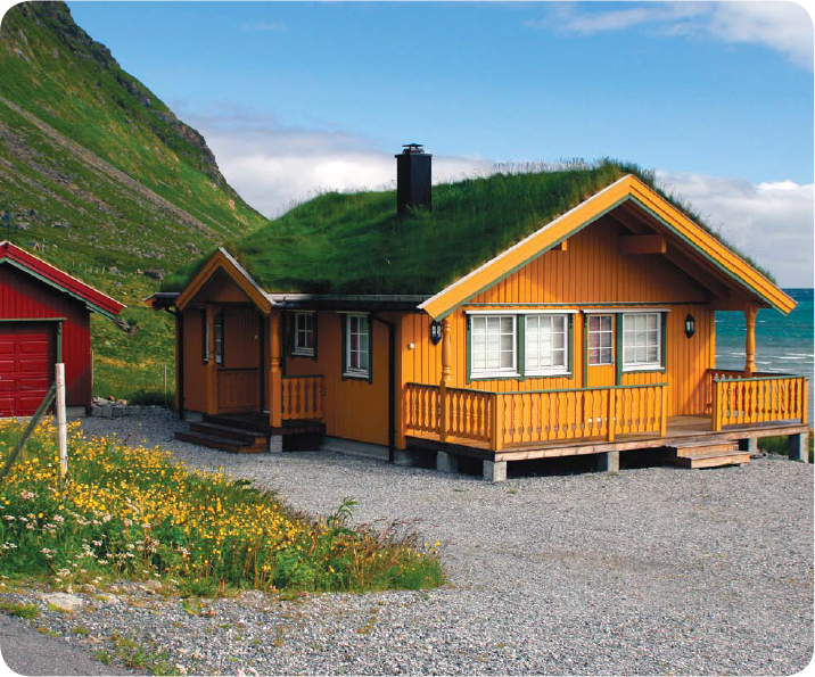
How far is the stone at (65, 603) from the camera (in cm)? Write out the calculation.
Endpoints: (41, 598), (83, 604)
Real size ~ 33.6 cm
Size in pixels = sqrt((83 - 41)**2 + (604 - 598)**2) = 42 px
Focal length ~ 1070 px
Depth = focal length * real size / size in pixels = 1070 * 33.6 / 42 = 856.0 cm
